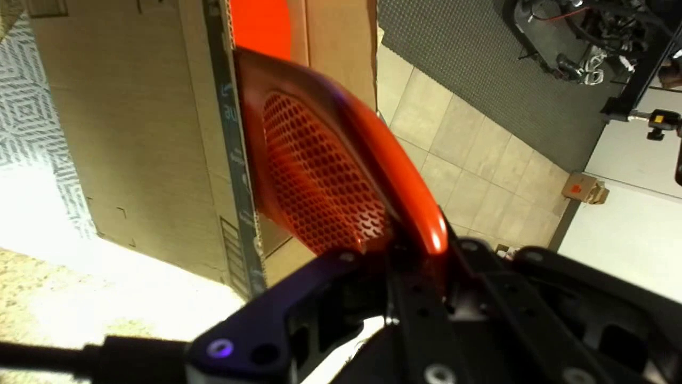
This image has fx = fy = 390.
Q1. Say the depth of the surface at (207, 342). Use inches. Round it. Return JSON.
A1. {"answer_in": 3}

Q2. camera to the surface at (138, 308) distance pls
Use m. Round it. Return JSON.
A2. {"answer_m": 0.65}

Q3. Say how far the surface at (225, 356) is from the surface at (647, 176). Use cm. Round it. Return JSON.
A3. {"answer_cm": 385}

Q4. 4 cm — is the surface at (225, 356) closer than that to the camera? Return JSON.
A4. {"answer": false}

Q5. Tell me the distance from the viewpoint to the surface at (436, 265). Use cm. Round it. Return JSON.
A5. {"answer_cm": 12}

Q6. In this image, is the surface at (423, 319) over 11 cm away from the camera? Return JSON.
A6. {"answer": false}

